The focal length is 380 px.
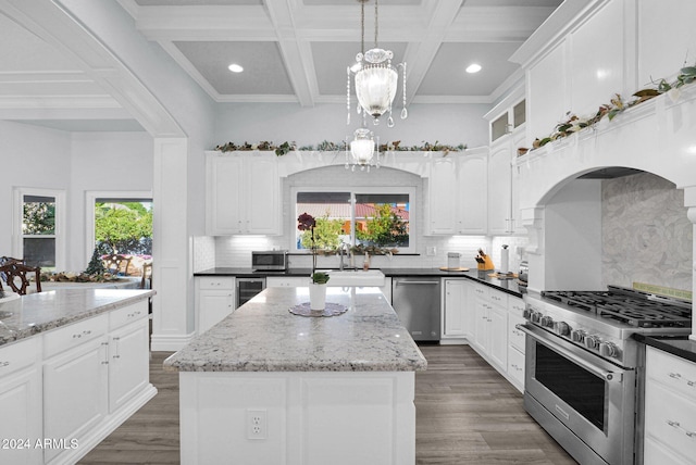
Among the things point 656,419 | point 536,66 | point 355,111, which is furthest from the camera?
point 355,111

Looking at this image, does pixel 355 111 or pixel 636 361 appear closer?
pixel 636 361

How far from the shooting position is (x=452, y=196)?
5109 millimetres

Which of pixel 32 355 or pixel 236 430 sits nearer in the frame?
pixel 236 430

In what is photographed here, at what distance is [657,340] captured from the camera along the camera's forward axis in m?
1.80

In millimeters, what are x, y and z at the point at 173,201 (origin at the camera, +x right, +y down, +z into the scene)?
(-2096, -372, 4586)

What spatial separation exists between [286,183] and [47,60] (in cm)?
313

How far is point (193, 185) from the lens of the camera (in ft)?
15.5

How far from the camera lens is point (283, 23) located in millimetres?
3383

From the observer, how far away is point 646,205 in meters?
2.56

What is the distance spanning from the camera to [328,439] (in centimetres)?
153

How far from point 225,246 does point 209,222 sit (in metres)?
0.50

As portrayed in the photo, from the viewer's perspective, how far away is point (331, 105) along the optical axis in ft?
17.9

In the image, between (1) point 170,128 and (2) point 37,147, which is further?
(2) point 37,147

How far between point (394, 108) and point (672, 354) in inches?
175

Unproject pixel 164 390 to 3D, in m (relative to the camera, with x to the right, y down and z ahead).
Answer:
(-1.64, 1.41, 3.41)

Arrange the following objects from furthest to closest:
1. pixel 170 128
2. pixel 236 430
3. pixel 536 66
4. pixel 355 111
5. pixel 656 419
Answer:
pixel 355 111 → pixel 170 128 → pixel 536 66 → pixel 656 419 → pixel 236 430

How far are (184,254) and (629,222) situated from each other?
173 inches

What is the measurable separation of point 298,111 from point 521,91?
2.96 metres

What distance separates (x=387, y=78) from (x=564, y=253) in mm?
2011

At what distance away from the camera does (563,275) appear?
2982 millimetres

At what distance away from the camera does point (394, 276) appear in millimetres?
4758

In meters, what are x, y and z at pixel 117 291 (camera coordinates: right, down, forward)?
(-1.86, 0.48, 3.09)
